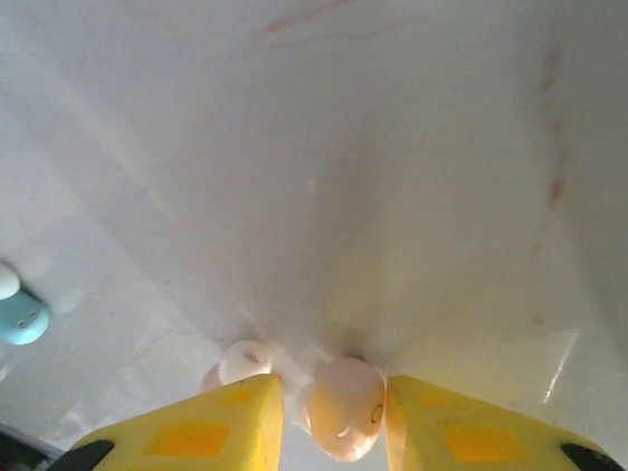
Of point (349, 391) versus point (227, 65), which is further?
point (349, 391)

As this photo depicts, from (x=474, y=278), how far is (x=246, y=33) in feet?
0.164

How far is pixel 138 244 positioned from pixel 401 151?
2.75 inches

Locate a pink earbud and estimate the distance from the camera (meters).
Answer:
[346, 407], 0.086 meters

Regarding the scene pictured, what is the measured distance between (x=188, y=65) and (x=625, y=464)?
103 mm

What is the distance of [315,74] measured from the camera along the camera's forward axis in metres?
0.061

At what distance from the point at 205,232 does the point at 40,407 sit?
0.208 meters

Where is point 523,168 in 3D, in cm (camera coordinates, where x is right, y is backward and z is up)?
(2.7, -5.6, 0.9)

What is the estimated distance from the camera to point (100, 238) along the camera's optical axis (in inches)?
4.33

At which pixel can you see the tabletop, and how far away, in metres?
(420, 137), 0.059 metres

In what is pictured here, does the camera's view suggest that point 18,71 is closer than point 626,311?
No

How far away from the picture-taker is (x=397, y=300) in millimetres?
78

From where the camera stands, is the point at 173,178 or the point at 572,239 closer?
the point at 572,239

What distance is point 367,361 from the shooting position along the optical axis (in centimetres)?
9.2

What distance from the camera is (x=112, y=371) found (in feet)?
0.520

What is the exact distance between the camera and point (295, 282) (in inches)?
3.45

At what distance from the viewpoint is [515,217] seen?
60 mm

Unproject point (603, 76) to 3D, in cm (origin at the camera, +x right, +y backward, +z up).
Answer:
(3.2, -4.6, 1.7)

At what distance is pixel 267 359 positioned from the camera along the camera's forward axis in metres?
0.106
